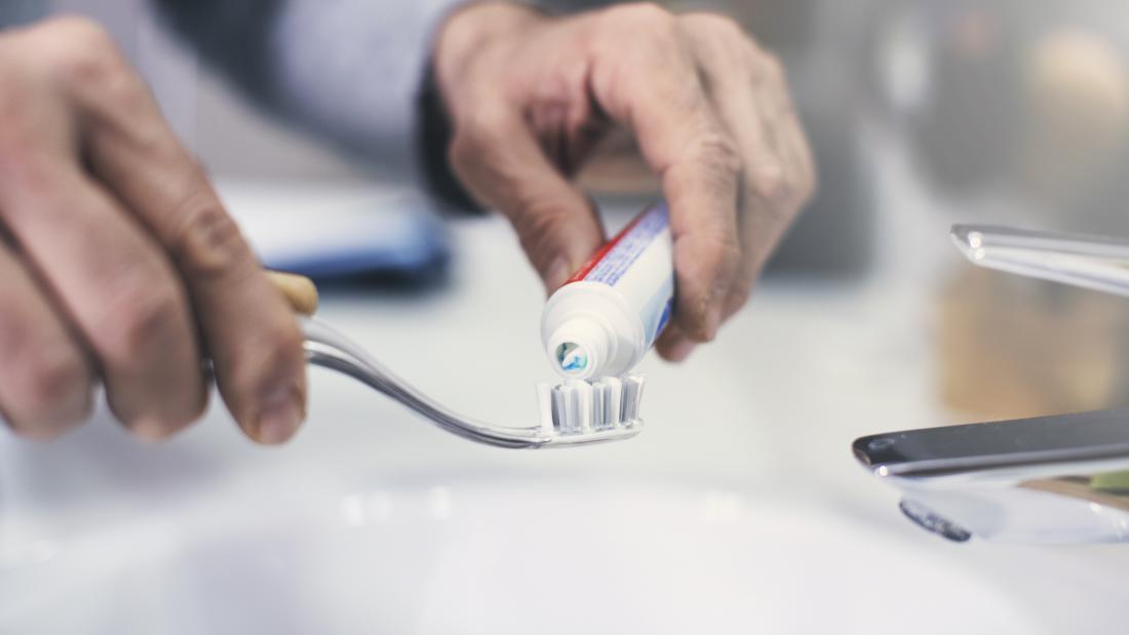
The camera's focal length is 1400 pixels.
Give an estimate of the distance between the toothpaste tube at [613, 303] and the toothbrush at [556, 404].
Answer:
roughly 3.2 centimetres
